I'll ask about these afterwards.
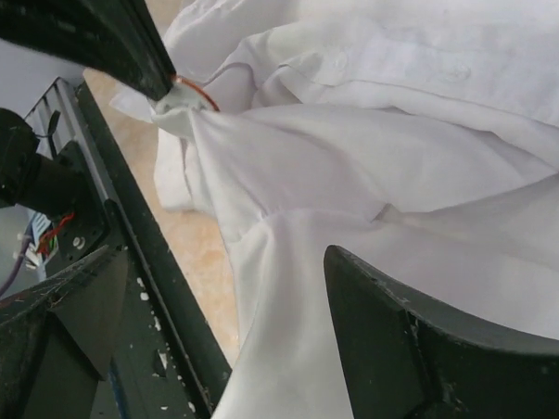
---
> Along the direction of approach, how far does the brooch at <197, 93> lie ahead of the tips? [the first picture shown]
0.084 m.
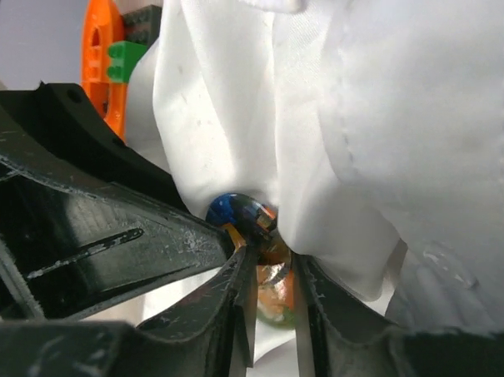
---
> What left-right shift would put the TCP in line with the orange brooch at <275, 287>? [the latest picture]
Right by 0.001 m.
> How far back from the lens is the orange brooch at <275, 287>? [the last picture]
0.148 m.
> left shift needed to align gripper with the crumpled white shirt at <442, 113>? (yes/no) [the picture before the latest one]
No.
